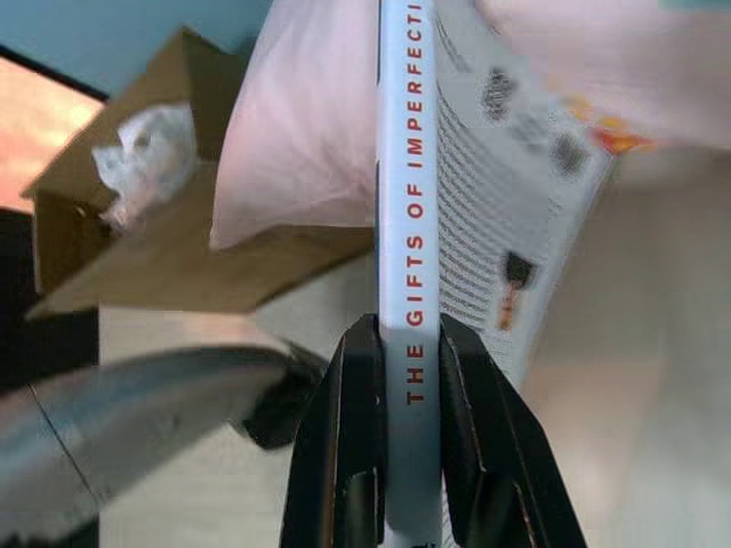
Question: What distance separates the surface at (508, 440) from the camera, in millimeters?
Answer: 69 millimeters

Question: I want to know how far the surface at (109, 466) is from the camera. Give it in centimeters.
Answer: 30.9 centimeters

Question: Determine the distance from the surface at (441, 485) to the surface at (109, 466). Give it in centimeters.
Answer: 30.4 centimeters

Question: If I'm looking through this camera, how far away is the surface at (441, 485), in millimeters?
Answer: 85 millimeters

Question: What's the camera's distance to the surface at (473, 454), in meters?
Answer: 0.067 meters

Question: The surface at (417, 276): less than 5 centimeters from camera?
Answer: no

